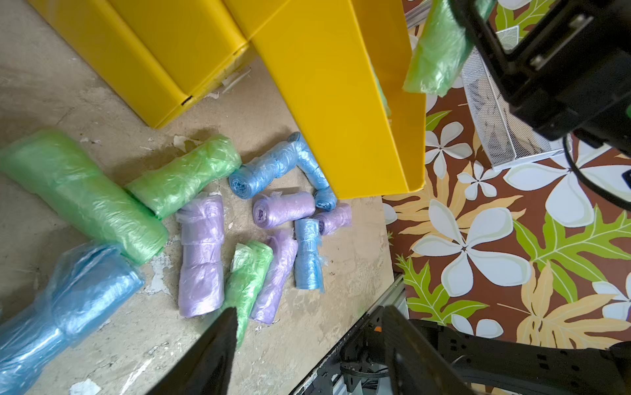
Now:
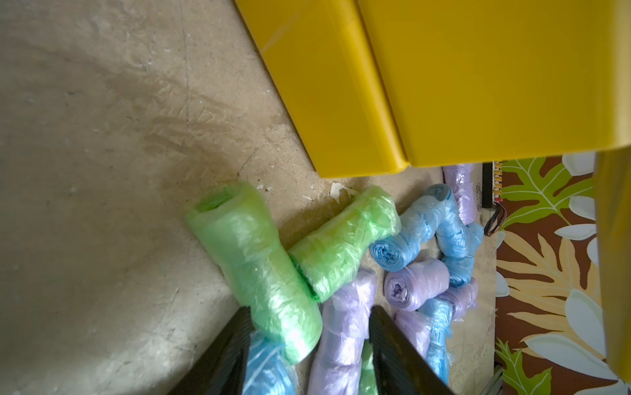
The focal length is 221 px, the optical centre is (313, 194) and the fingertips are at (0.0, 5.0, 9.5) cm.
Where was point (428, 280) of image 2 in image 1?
[286, 202]
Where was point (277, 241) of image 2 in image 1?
[97, 172]
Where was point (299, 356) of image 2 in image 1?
[143, 256]
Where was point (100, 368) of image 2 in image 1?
out of view
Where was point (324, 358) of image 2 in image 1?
[185, 265]
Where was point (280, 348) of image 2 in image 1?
[117, 248]
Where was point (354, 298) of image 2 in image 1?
[198, 213]
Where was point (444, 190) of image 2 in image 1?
[295, 135]
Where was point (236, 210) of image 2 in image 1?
[35, 143]
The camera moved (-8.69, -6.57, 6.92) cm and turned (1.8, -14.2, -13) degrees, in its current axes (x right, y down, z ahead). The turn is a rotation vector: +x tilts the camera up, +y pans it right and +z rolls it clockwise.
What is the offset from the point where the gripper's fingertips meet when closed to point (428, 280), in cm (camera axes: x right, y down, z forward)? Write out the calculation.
Match in image 1: (286, 202)
Lens distortion: small
Without the rotation = (286, 202) rotated by (-1.8, 14.2, 13) degrees = (339, 209)
Parallax in x = 339 - 428 = -89 px
Pixels from centre = 339 - 313 = 26 px
Depth = (focal length * move right - pixels from centre * move ahead) / parallax = (221 * (-8.69) - 26 * 6.92) / (-89) = (-1920.49 - 179.92) / (-89) = -2100.41 / (-89) = 23.6 cm
Right of the camera: about 12.3 cm
Down from the camera: about 8.6 cm
Offset = (right, down, depth) - fingertips = (12.3, 8.6, 23.6) - (0.0, 5.0, 9.5) = (12.3, 3.6, 14.1) cm
If I closed now, would that point be between the fingertips? no
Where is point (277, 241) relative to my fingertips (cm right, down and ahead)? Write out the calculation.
Match in image 1: (97, 172)
Lens distortion: small
Without the rotation = (97, 172) rotated by (-1.8, 14.2, 13) degrees = (192, 148)
Parallax in y = 148 - 241 = -93 px
Pixels from centre = 148 - 194 = -46 px
Depth = (focal length * move down - pixels from centre * move ahead) / parallax = (221 * (-6.57) - (-46) * 6.92) / (-93) = (-1451.97 - (-318.32)) / (-93) = -1133.65 / (-93) = 12.2 cm
Right of the camera: about -2.0 cm
Down from the camera: about 2.4 cm
Offset = (right, down, depth) - fingertips = (-2.0, 2.4, 12.2) - (0.0, 5.0, 9.5) = (-2.0, -2.6, 2.7) cm
If I closed now, would that point be between the fingertips? no
